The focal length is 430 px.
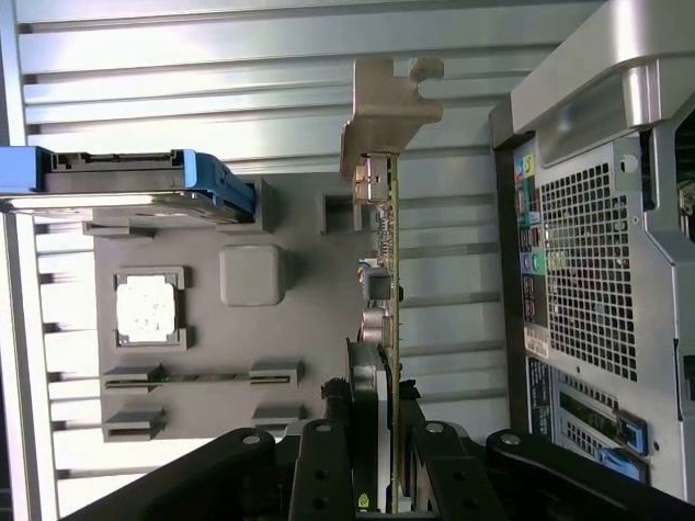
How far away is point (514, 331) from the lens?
0.334 metres

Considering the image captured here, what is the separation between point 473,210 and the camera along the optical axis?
1.148 ft

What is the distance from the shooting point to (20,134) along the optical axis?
1.139 feet

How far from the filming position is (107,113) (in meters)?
0.348

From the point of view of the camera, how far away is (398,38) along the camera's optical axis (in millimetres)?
347

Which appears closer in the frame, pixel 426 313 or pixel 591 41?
pixel 591 41

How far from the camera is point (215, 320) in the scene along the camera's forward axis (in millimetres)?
340

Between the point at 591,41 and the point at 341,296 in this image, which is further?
the point at 341,296

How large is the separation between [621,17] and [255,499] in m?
0.232

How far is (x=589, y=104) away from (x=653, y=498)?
204 millimetres

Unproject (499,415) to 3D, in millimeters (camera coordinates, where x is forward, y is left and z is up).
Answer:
(350, -124, -127)

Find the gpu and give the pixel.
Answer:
(382, 271)

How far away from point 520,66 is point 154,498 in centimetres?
37.9

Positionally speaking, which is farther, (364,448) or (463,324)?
(463,324)

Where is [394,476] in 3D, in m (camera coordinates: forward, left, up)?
(0.130, -0.014, -0.066)

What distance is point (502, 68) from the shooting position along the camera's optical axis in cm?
34.8

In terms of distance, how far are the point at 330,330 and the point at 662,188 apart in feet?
0.768

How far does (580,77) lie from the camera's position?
0.216 metres
